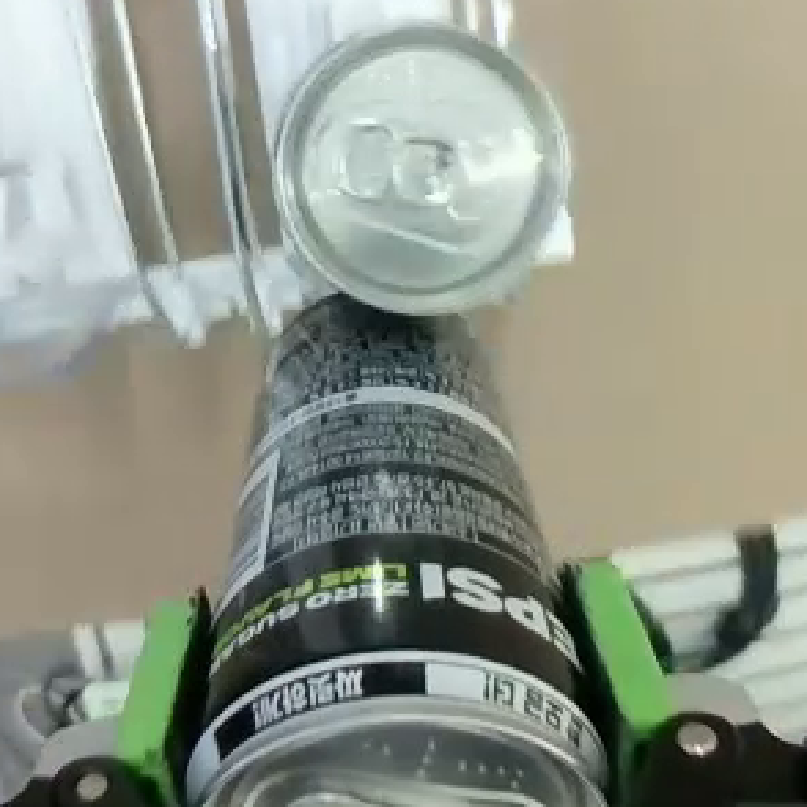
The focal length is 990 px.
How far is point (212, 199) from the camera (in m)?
0.326
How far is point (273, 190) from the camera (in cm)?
32.4
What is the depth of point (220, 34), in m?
0.308
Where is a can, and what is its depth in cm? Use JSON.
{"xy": [393, 778], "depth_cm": 10.5}
